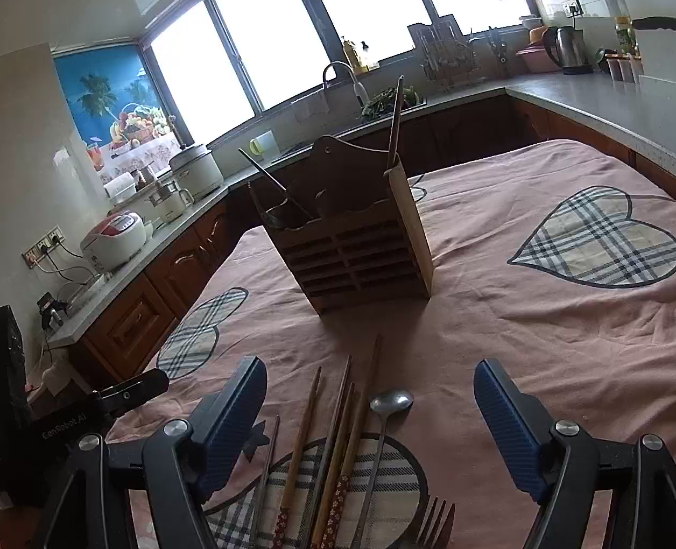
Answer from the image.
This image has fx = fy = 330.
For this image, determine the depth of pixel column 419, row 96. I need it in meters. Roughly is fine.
approx. 1.5 m
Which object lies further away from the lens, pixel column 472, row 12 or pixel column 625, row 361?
pixel column 472, row 12
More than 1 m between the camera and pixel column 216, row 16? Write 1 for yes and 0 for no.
1
